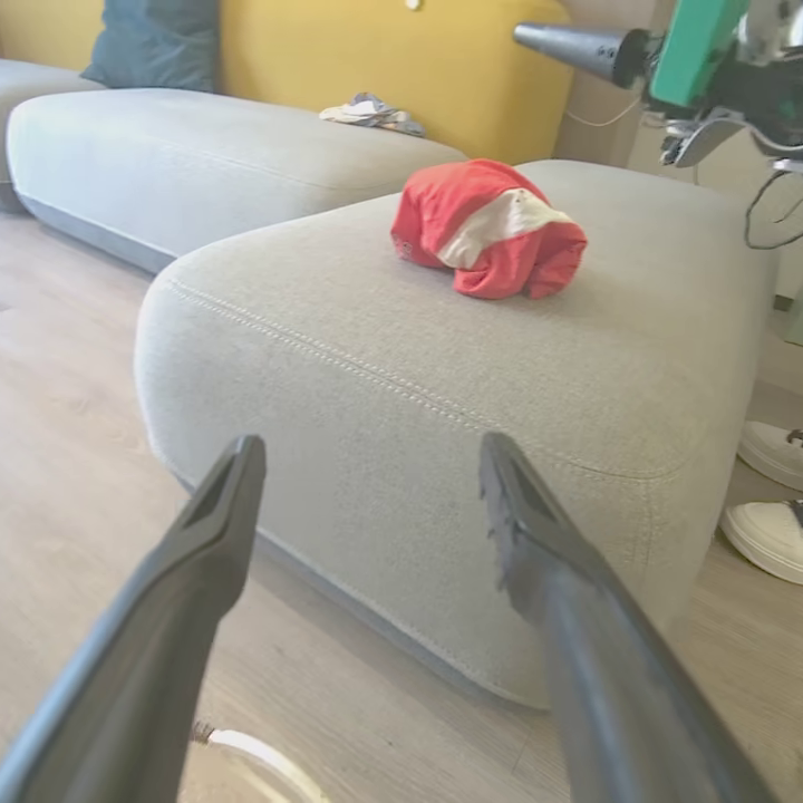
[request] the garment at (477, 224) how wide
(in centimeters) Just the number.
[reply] 10.6
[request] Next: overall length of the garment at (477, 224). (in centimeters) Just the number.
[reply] 16.5
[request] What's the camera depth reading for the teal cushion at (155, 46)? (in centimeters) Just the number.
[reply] 154.2
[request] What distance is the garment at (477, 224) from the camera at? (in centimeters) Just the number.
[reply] 45.2
